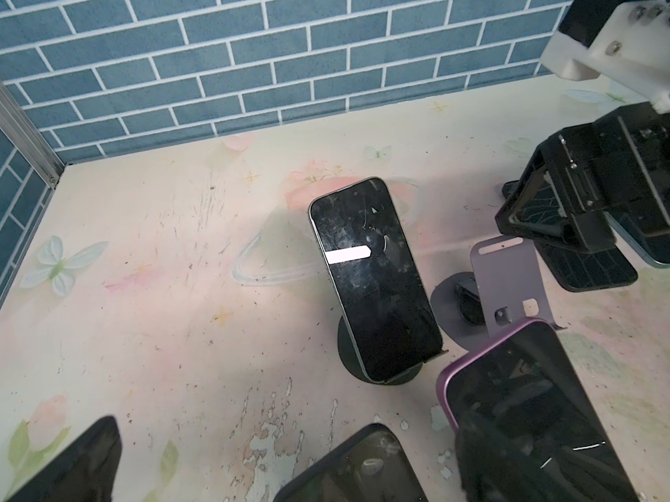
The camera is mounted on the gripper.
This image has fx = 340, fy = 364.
Held up as a printed transparency and seen from its reverse side, which side of the purple phone at x=517, y=394 would the dark phone at x=354, y=473 be on, left or right?
A. right
B. left
A.
Which direction, left or right, in the camera's frame, would you tell someone to slide the teal phone at x=374, y=279 so it sits level with the gripper side to side?
A. right
B. left
B.
Suppose someone exchanges the positions of the purple phone at x=517, y=394 and the teal phone at x=374, y=279; where would the teal phone at x=374, y=279 sit relative to the purple phone at x=517, y=394 in the photo, left or right?
A. left
B. right
B.
